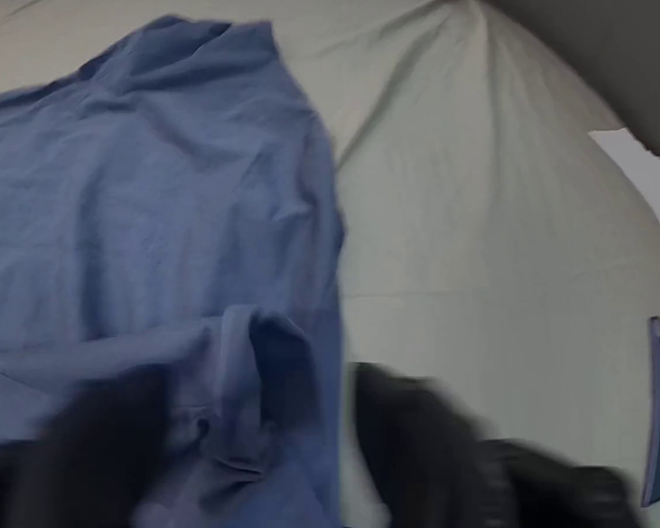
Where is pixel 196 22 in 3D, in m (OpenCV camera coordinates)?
(-0.130, -0.251, 0.261)

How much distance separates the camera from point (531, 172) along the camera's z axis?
265 millimetres

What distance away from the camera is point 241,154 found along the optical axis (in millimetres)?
203

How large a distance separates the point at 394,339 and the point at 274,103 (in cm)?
19.8

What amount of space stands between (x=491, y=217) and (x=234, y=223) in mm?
180

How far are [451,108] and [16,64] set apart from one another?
0.557 meters

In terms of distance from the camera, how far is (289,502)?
0.149m

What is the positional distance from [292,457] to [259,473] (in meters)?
0.021

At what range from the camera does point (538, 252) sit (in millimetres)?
219

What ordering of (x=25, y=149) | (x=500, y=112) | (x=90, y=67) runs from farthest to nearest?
1. (x=500, y=112)
2. (x=90, y=67)
3. (x=25, y=149)

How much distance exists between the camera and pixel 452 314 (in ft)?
0.604

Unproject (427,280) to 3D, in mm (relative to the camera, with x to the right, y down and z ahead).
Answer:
(58, 10, 192)

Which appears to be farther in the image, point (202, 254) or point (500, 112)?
point (500, 112)

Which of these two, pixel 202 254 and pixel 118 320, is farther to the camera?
pixel 202 254

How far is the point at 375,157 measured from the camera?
0.234 metres

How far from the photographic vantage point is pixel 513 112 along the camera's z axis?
31.5 cm

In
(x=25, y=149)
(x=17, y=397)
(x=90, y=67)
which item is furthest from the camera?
(x=90, y=67)

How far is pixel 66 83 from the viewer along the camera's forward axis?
0.215 metres

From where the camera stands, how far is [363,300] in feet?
0.587

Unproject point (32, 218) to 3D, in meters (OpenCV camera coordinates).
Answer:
(-0.197, -0.025, 0.158)

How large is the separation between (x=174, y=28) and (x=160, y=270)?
0.262 meters

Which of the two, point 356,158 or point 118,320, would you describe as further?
point 356,158

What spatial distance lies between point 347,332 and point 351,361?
0.015m
